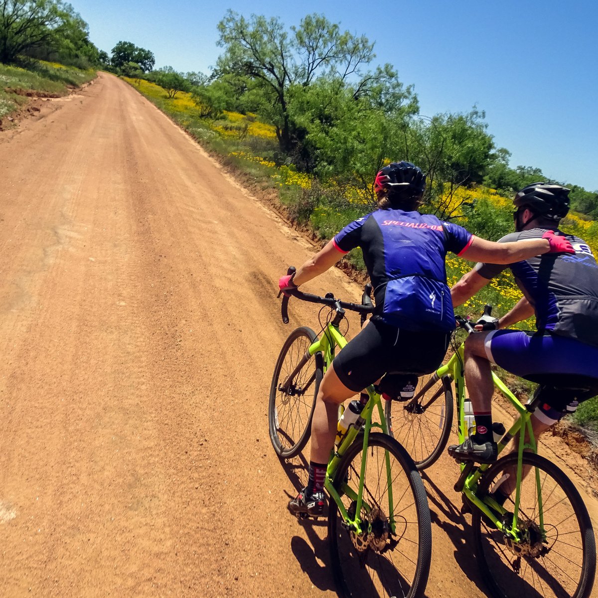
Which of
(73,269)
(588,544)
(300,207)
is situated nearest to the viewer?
(588,544)

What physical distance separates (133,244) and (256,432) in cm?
450

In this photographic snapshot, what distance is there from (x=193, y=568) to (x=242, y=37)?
1206 inches

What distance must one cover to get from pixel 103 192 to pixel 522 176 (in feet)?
119

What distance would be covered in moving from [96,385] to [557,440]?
443 cm

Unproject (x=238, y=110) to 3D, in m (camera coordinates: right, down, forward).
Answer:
(-5.40, -16.77, 39.75)

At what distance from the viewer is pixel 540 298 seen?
2.69 meters

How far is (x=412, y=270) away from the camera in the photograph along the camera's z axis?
8.15 feet

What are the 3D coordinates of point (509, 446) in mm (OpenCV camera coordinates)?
(1979, 1384, 4191)

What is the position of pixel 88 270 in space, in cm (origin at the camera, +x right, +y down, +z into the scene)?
(-280, -38, 595)

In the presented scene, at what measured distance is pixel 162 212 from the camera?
9.18m

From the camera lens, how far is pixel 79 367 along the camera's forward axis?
13.4 ft

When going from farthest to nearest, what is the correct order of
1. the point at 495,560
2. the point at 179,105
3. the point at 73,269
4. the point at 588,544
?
the point at 179,105, the point at 73,269, the point at 495,560, the point at 588,544

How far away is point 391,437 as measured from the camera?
2.42 metres

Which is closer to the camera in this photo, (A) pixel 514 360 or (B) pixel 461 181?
(A) pixel 514 360

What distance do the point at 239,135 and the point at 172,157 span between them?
12848 millimetres

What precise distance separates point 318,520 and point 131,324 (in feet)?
9.82

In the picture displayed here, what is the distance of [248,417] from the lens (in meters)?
3.99

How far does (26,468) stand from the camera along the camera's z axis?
2.96 metres

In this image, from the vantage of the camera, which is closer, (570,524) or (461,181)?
(570,524)

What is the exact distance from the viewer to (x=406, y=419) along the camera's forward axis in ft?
13.4

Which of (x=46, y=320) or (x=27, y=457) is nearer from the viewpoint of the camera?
(x=27, y=457)

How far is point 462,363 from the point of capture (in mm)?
3312
